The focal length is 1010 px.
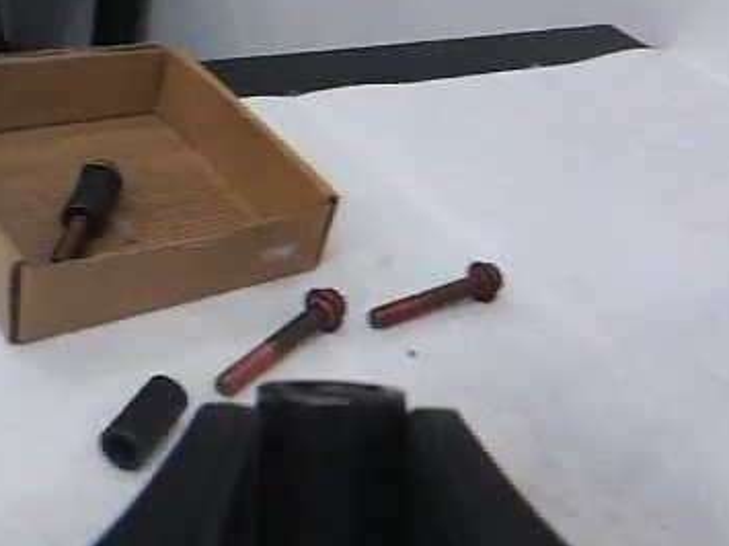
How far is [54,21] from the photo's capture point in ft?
5.602

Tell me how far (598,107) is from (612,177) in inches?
4.11

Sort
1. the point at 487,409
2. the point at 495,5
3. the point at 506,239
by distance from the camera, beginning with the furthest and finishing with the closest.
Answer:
the point at 495,5, the point at 506,239, the point at 487,409

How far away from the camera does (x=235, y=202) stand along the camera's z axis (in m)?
0.500

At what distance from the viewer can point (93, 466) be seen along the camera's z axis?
34.7cm

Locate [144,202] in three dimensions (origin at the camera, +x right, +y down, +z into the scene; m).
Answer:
(-0.105, -0.034, 0.480)

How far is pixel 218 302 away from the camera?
1.431 ft

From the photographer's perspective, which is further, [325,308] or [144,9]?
[144,9]

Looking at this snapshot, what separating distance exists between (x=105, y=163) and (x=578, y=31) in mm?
500

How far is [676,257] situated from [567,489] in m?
0.212

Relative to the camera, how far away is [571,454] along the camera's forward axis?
0.414 meters

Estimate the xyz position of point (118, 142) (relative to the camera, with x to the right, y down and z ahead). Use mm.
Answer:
(-128, -68, 518)

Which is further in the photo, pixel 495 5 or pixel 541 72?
pixel 495 5

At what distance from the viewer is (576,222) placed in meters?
0.570

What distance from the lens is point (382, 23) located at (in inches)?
43.56

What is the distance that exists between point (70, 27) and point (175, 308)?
53.64 inches

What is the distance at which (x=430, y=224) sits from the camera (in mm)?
531

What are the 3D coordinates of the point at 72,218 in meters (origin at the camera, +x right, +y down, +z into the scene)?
(-0.128, -0.024, 0.441)

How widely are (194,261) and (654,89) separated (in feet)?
1.565

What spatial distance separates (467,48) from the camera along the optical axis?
2.460 ft

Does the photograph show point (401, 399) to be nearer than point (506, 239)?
Yes

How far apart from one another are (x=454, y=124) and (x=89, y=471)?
36.7 centimetres

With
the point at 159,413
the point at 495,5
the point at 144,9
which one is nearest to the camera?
the point at 159,413
